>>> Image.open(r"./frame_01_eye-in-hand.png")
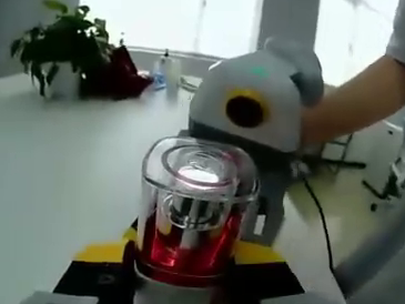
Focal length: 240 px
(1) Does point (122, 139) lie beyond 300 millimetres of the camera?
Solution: yes
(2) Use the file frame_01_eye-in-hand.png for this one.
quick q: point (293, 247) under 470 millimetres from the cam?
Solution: yes
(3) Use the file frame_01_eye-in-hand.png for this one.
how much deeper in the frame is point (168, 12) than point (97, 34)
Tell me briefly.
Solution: The camera's distance to point (168, 12) is greater than its distance to point (97, 34) by 1285 millimetres.
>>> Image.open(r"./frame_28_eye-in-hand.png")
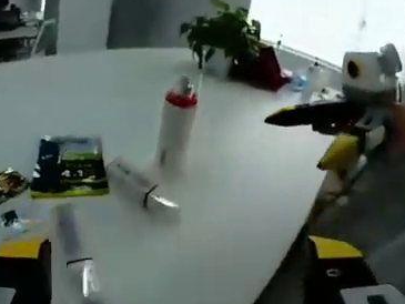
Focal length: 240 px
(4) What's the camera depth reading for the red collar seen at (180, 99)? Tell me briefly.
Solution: The red collar seen at (180, 99) sits 313 millimetres from the camera.
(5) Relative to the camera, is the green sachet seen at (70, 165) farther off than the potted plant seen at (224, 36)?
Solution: no
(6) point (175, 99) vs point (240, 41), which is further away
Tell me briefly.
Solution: In this photo, of point (175, 99) and point (240, 41), the more distant one is point (240, 41).
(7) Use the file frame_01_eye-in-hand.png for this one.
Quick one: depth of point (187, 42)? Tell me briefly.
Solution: The z-distance from the camera to point (187, 42) is 2092 millimetres.
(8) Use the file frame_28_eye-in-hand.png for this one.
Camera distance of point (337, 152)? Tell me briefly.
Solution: The distance from the camera to point (337, 152) is 204 millimetres.
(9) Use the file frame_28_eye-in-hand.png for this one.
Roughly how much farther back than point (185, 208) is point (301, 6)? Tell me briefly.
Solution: The extra depth of point (301, 6) over point (185, 208) is 1574 millimetres.
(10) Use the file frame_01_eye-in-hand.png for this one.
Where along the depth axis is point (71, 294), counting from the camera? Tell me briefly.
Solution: The distance from the camera to point (71, 294) is 63 millimetres.
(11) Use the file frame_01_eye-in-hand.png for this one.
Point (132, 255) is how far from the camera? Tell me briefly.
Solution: The range from the camera to point (132, 255) is 96 millimetres.
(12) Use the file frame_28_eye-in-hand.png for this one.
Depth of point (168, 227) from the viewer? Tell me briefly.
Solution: The camera is separated from point (168, 227) by 292 millimetres.
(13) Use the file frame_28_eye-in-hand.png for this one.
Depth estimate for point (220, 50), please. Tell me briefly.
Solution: From where the picture was taken, point (220, 50) is about 963 millimetres away.
